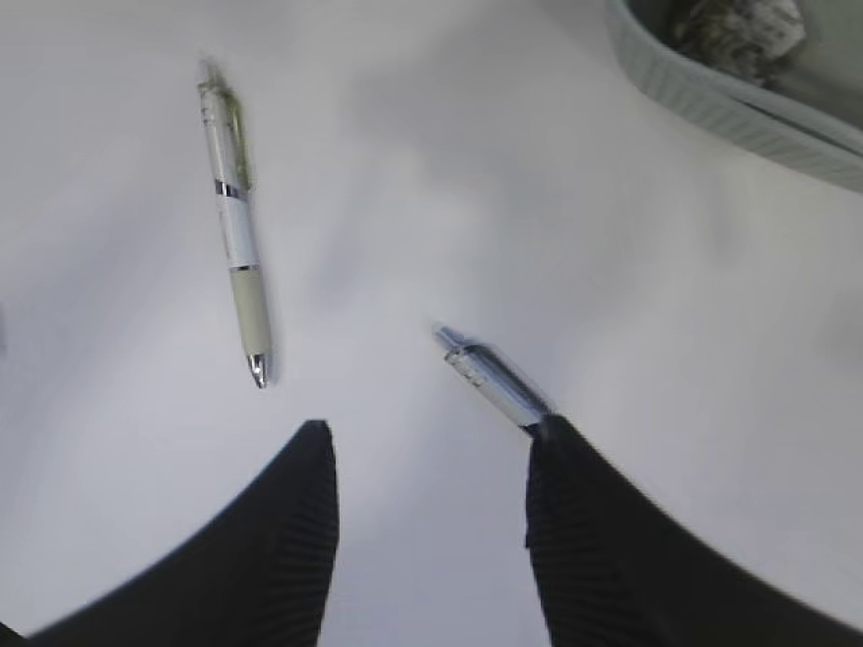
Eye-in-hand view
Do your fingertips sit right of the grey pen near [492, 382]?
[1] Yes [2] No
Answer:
[2]
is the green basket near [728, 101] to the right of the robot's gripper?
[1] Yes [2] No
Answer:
[1]
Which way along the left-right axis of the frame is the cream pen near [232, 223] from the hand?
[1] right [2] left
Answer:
[2]
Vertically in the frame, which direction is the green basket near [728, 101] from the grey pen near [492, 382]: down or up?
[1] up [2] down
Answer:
[1]
